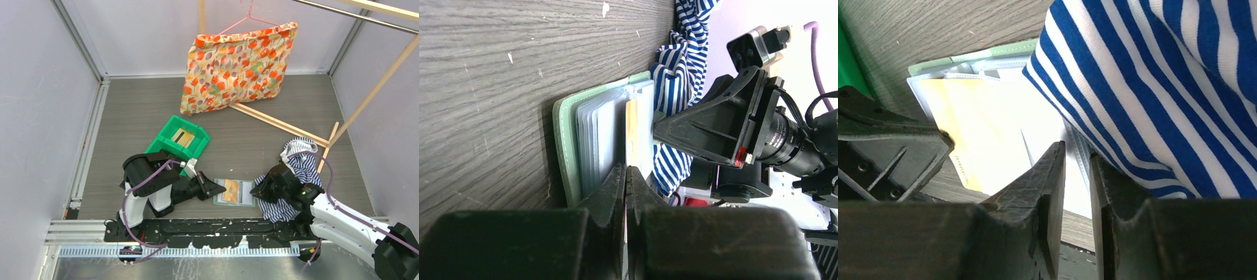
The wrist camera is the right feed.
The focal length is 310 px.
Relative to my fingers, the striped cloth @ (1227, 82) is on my right.
